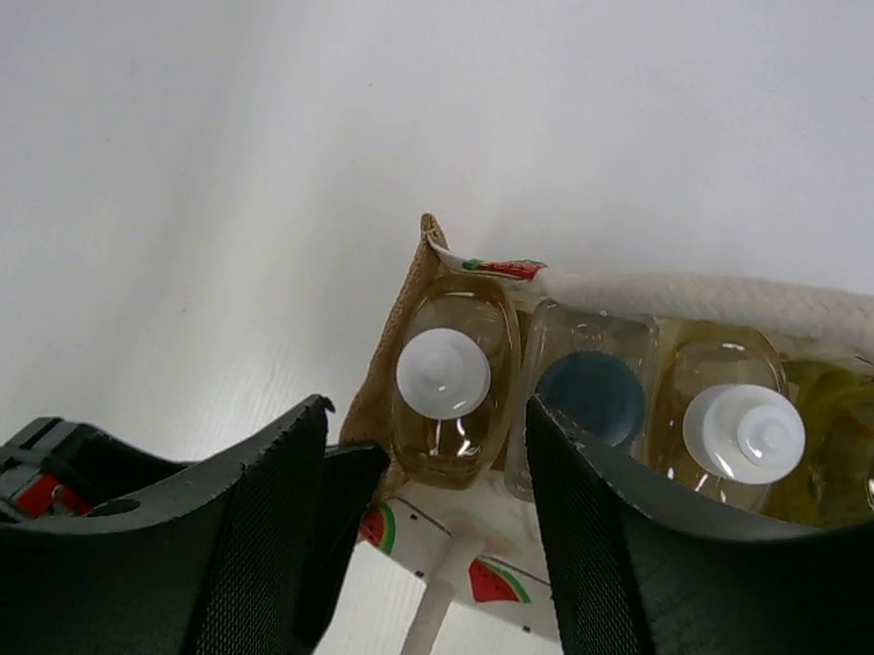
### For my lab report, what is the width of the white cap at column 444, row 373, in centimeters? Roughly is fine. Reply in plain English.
A gripper closing on the white cap at column 444, row 373 needs an opening of about 3 cm.

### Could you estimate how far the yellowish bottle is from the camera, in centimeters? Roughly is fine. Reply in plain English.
The picture puts the yellowish bottle at a depth of 18 cm.

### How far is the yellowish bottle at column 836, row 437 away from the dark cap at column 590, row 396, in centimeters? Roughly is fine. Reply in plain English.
From the yellowish bottle to the dark cap at column 590, row 396 it is 9 cm.

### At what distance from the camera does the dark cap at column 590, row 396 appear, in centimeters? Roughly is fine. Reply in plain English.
The dark cap at column 590, row 396 appears at a camera distance of 17 cm.

